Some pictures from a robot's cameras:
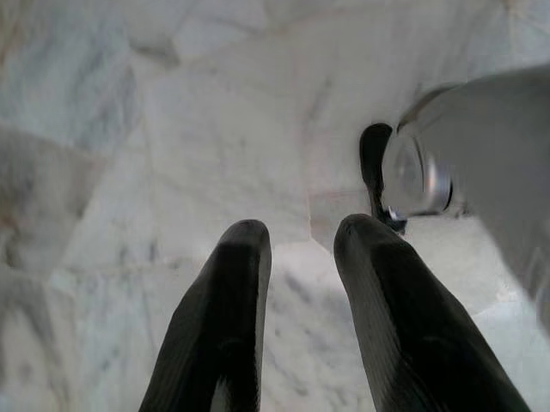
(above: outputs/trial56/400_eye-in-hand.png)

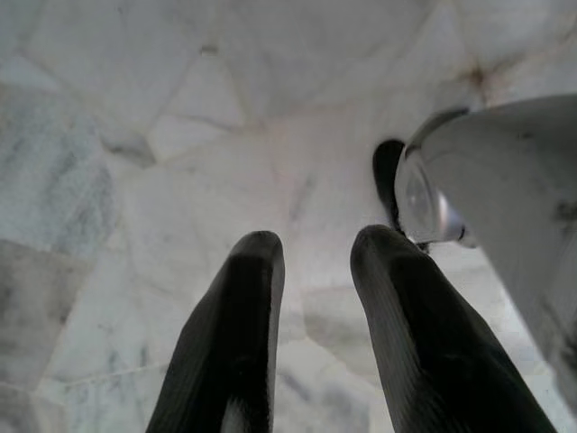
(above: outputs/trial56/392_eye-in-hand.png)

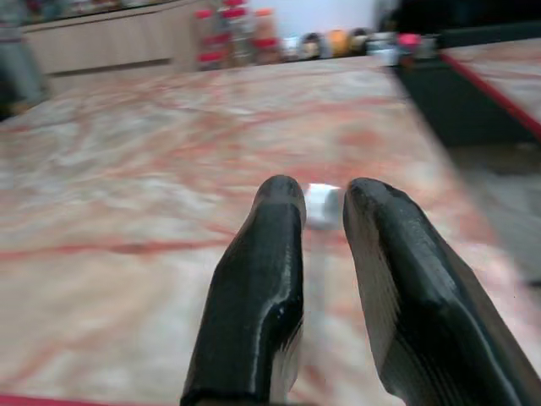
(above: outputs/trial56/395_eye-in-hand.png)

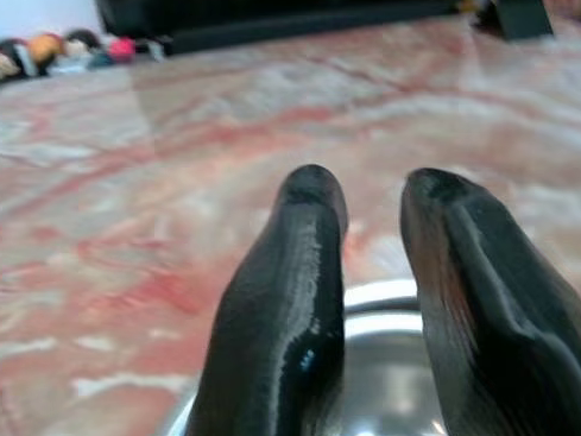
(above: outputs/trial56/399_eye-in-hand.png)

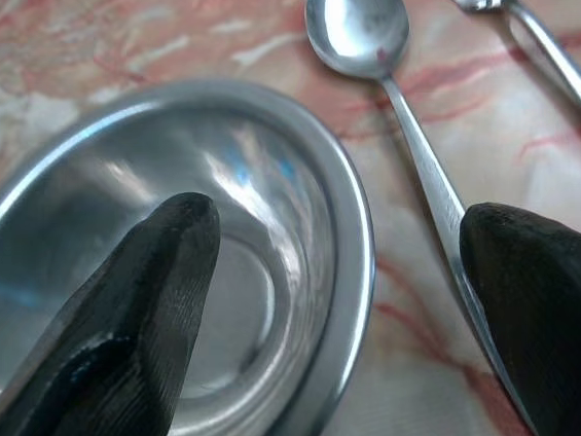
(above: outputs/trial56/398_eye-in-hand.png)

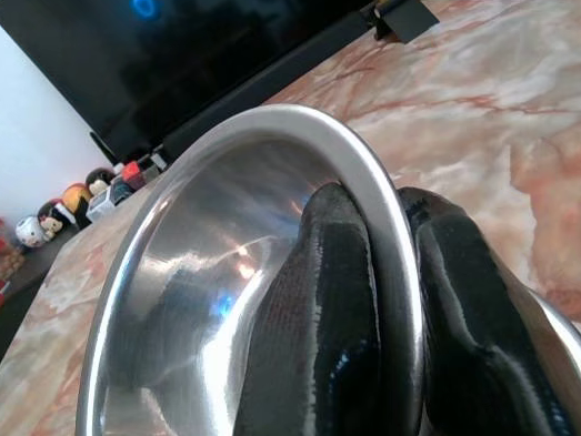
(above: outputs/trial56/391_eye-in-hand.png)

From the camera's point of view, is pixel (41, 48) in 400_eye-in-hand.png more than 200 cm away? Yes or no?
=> No.
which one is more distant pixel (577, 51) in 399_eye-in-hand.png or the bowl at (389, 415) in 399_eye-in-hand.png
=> Pixel (577, 51) in 399_eye-in-hand.png.
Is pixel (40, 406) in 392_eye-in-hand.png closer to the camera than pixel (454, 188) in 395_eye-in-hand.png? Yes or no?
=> No.
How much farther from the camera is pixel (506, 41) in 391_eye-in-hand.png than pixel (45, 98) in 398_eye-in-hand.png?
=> 28.5 cm.
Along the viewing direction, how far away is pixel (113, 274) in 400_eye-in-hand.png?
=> Approximately 79.4 cm.
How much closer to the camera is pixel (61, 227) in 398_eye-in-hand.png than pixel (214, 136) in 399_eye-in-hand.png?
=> 33.5 cm.
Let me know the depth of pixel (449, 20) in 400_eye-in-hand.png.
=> Approximately 59.9 cm.
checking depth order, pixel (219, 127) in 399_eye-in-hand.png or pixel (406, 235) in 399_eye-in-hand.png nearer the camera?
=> Pixel (406, 235) in 399_eye-in-hand.png.
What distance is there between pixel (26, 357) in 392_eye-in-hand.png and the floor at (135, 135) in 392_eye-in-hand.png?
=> Approximately 58.9 cm.
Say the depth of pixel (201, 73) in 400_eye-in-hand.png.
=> Approximately 69.4 cm.
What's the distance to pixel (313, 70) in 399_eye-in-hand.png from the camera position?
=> Approximately 62.8 cm.
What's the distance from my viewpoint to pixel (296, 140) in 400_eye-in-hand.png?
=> Approximately 67.0 cm.
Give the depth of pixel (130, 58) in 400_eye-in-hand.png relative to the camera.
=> Approximately 73.3 cm.
